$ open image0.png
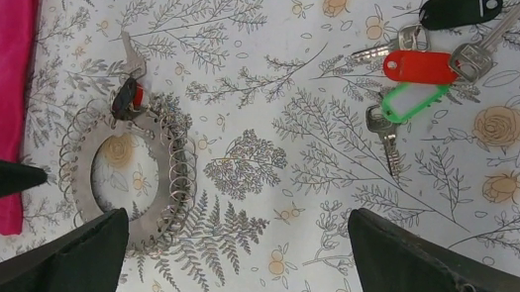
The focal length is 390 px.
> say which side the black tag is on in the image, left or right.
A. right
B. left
A
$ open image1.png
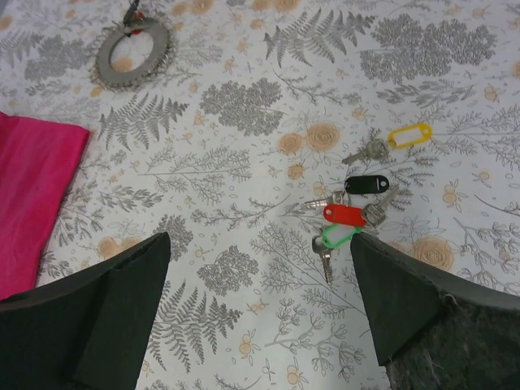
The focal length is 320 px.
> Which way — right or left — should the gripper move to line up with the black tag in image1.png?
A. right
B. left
A
